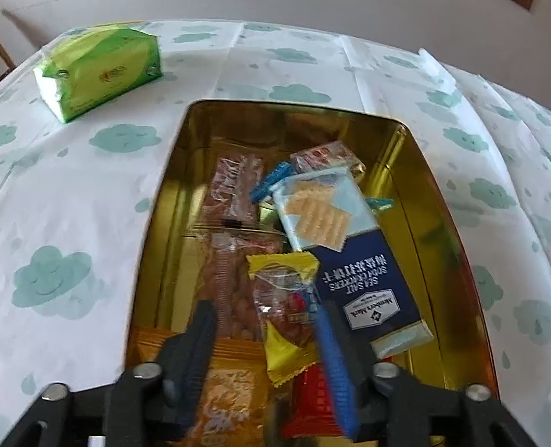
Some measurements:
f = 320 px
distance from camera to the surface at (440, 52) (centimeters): 105.2
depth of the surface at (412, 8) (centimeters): 93.0
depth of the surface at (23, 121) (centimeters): 27.5
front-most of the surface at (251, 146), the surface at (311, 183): surface at (311, 183)
